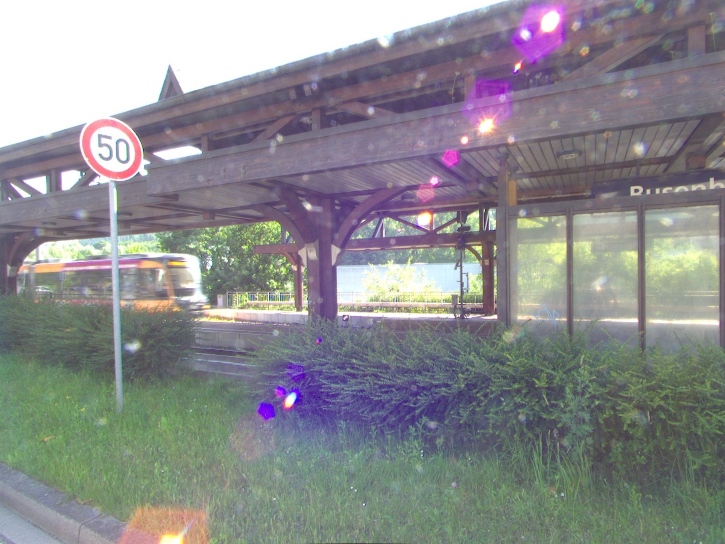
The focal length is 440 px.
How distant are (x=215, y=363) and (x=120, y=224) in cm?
356

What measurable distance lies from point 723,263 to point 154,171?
21.8ft

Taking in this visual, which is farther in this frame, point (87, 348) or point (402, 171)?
point (87, 348)

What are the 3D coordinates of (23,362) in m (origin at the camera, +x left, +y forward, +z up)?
(5.52, 7.14, -1.42)

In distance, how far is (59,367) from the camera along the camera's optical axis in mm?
6315

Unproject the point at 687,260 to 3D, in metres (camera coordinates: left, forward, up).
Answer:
(-2.84, 3.94, 0.10)

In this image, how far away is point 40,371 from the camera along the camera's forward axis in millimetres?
6297

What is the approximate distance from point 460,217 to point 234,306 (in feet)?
50.8

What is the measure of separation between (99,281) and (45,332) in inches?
937

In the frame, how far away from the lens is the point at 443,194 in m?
7.15

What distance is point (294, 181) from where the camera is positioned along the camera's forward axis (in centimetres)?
595

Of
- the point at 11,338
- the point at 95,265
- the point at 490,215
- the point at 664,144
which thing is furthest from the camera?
the point at 95,265

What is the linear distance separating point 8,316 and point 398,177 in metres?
7.22

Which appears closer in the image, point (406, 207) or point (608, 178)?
point (608, 178)

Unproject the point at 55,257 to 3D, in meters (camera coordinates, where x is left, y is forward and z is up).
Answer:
(19.04, 27.30, 0.85)

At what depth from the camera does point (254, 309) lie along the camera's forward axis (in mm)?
26239

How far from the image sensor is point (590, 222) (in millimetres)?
4260

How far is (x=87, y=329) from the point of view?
619 cm

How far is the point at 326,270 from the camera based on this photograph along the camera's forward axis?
718 cm

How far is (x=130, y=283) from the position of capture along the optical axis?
74.5 ft

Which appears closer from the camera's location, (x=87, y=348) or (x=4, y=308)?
(x=87, y=348)

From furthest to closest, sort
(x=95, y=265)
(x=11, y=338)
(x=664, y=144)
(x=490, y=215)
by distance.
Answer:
1. (x=95, y=265)
2. (x=490, y=215)
3. (x=11, y=338)
4. (x=664, y=144)

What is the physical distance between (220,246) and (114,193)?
2927 cm
